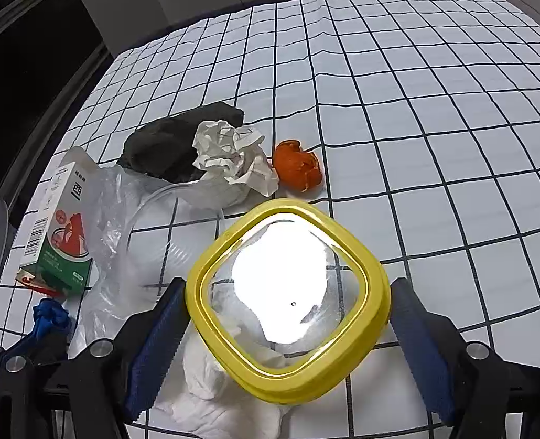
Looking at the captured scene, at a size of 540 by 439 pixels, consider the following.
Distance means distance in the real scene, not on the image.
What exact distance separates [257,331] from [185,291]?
0.03 m

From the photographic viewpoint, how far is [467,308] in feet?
0.47

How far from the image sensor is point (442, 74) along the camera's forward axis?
24.9cm

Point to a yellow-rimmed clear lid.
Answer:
(282,270)

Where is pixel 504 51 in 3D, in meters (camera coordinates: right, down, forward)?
(0.256, -0.185, 0.250)

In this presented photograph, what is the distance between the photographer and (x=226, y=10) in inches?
18.70

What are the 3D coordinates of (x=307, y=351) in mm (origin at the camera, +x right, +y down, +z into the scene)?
(11, 41, 93)

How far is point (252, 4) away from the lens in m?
0.46

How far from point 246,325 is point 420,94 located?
0.24 metres

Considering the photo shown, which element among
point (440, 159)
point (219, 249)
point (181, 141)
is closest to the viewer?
point (219, 249)

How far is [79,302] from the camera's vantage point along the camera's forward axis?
21.8 cm

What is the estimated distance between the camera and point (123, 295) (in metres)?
0.14

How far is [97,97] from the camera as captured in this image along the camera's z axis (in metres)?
0.42

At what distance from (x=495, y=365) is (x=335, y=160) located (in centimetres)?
18.1

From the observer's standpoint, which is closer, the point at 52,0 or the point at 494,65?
the point at 494,65

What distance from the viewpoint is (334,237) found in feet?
0.36

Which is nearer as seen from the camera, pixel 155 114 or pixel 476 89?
pixel 476 89

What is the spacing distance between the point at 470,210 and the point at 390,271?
0.07 meters
